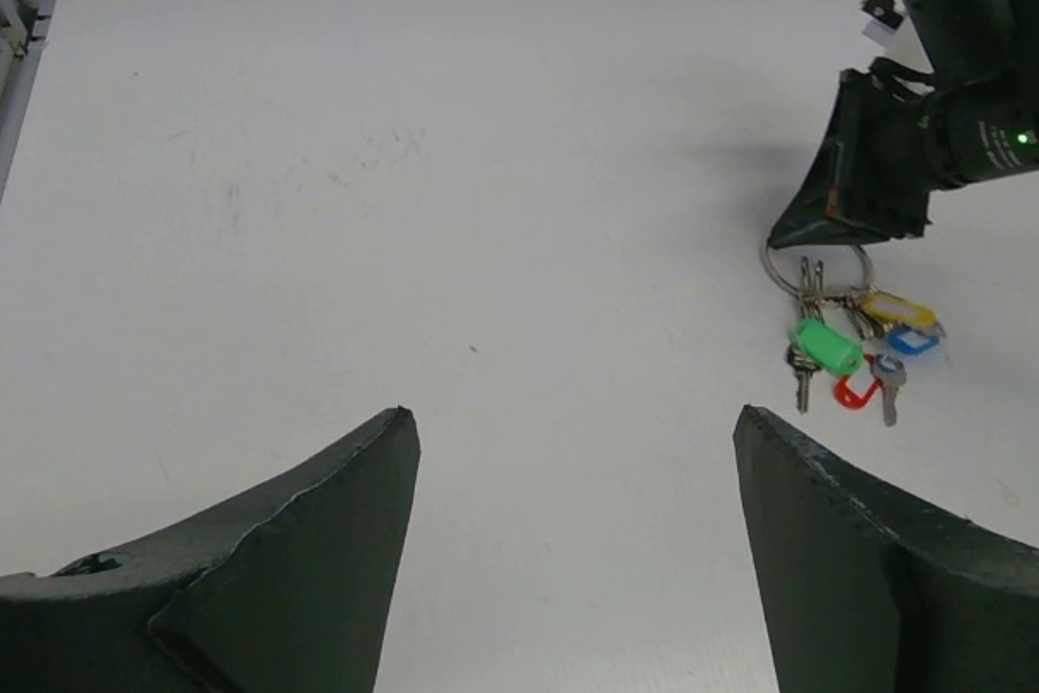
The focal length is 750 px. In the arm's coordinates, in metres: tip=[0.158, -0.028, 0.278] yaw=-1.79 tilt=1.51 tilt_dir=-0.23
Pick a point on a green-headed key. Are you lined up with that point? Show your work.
Green-headed key: pixel (825, 345)
Where the gripper would land, going straight down: (523, 689)
Error right in the image ≈ 0.190 m
Error up in the image ≈ 0.211 m
Image right, in the arm's axes = (cos(yaw), sin(yaw)) = (cos(-1.79), sin(-1.79)) = (-0.217, -0.976)
Image up, in the arm's axes = (-sin(yaw), cos(yaw)) = (0.976, -0.217)
Move = error right · image right + error up · image up = 0.190 · (-0.217, -0.976) + 0.211 · (0.976, -0.217) = (0.165, -0.231) m
Target = tip + move = (0.158, -0.028) + (0.165, -0.231) = (0.323, -0.259) m
Distance to move = √(0.165² + (-0.231)²) = 0.284 m
Lined up (within 0.02 m)? 0.284 ≥ 0.02, so no
